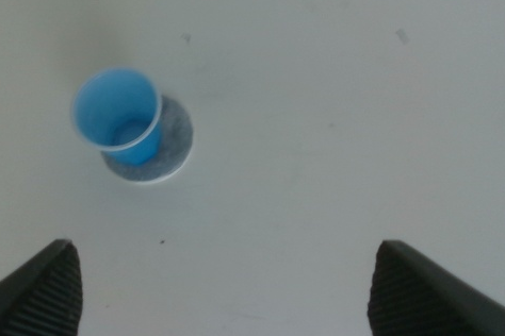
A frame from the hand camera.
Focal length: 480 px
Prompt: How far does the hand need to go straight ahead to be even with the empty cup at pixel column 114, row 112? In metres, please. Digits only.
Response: 0.311

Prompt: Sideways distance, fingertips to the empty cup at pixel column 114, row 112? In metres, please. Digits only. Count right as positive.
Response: -0.084

